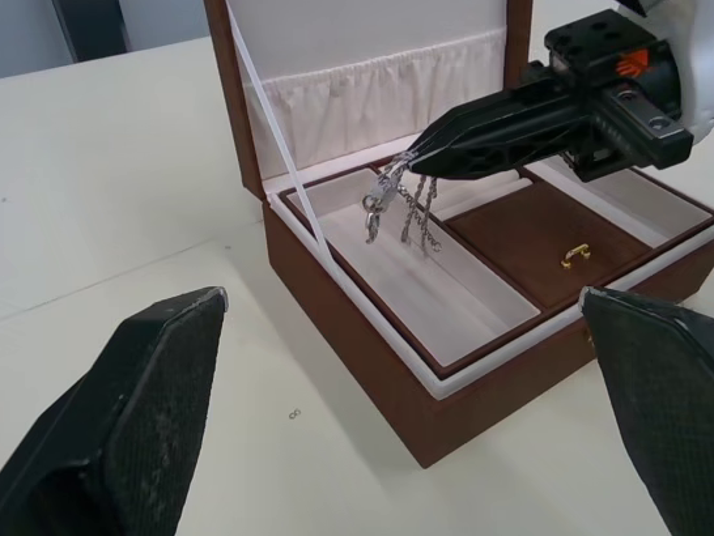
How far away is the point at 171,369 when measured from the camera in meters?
0.074

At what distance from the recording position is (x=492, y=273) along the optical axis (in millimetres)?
259

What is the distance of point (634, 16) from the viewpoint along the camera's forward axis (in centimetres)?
18.8

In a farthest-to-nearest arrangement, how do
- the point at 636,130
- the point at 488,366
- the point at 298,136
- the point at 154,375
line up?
the point at 298,136, the point at 488,366, the point at 636,130, the point at 154,375

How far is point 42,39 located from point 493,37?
70.6 cm

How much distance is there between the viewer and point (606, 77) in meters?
0.184

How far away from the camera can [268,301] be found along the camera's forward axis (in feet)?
1.069

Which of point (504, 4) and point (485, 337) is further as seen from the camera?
point (504, 4)

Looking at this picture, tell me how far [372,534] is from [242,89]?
9.09 inches

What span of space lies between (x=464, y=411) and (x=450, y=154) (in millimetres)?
107

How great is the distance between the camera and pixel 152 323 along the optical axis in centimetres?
7.6

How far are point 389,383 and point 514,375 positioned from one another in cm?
5.6

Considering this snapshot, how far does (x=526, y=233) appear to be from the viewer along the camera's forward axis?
0.926ft

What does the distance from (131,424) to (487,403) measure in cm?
19.1

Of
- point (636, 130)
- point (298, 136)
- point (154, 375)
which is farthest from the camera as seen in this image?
point (298, 136)

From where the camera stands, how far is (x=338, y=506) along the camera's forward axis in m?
0.232

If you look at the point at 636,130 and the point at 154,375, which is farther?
the point at 636,130

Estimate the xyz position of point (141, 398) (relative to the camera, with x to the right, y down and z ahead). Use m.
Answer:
(-0.027, 0.016, 0.065)

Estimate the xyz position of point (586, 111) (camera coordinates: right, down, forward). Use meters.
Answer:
(0.086, -0.059, 0.190)

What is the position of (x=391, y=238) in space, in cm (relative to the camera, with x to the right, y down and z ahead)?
(2.1, -1.8, 30.8)

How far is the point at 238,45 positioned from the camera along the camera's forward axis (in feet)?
0.874

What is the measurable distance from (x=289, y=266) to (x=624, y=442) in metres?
0.239

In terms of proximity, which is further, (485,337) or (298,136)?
(298,136)
